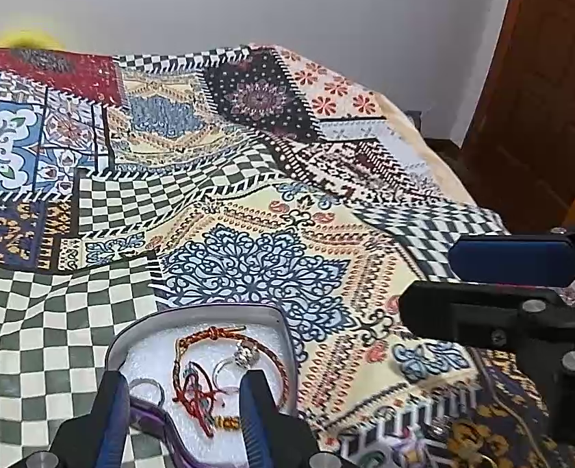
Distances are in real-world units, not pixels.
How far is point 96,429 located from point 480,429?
0.657 ft

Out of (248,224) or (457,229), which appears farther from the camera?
(457,229)

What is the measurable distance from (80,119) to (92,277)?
277mm

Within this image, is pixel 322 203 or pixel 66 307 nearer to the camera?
pixel 66 307

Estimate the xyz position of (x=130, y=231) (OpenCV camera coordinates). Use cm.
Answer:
(-13.2, -0.3, 33.8)

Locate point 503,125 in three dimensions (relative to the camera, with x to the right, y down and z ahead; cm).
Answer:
(109.8, -54.5, 185.3)

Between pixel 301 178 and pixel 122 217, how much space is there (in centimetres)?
17.5

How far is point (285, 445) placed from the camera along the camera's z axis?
84 mm

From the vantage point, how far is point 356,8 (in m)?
1.47

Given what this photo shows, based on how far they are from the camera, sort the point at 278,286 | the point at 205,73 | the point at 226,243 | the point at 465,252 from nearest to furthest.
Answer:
the point at 465,252, the point at 278,286, the point at 226,243, the point at 205,73

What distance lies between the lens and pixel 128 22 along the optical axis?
1.13m

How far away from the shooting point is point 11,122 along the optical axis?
0.38m

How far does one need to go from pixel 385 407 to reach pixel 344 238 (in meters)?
0.14

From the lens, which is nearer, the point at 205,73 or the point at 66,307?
the point at 66,307

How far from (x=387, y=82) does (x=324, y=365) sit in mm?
1776

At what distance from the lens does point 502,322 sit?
0.10 metres

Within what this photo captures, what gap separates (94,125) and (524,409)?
51.4cm

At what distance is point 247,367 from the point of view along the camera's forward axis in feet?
0.68

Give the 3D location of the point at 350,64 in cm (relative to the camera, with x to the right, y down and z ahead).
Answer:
(28.5, -69.3, 162.9)

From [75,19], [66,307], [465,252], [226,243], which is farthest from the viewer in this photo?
[75,19]

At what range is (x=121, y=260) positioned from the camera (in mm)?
295

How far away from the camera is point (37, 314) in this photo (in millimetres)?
221

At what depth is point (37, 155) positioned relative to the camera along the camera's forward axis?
380mm
